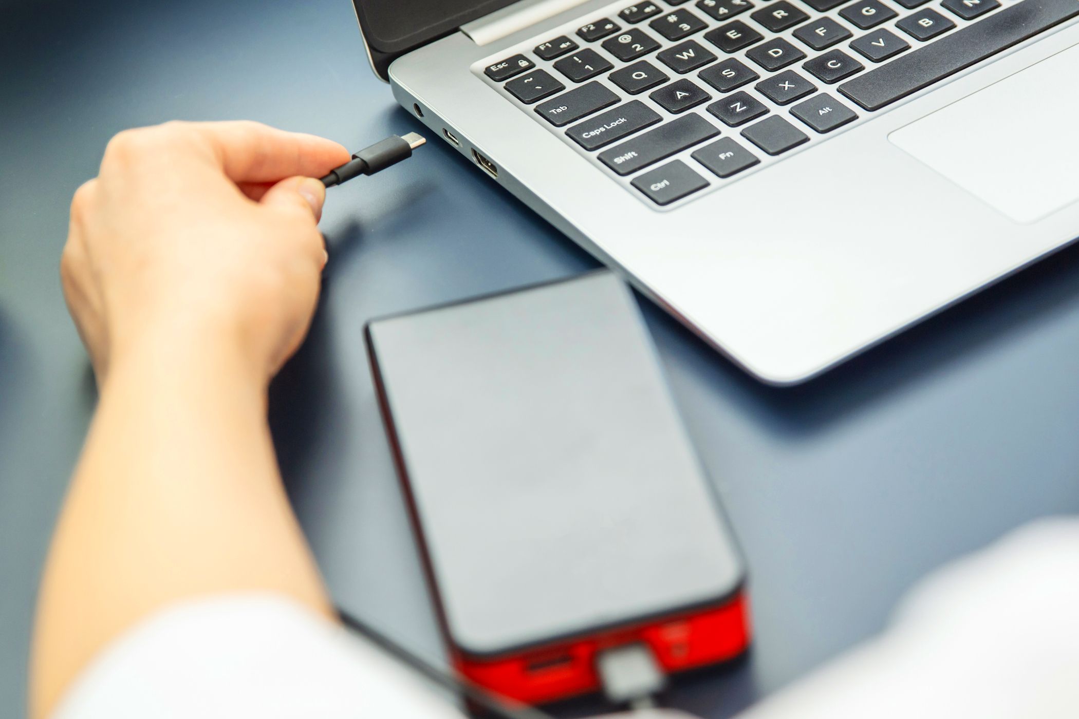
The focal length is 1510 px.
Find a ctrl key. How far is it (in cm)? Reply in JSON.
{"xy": [669, 182], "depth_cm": 44.8}
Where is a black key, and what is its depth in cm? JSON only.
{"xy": [658, 144], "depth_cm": 46.0}
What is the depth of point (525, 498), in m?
0.36
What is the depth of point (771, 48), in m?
0.49
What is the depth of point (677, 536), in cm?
34.8
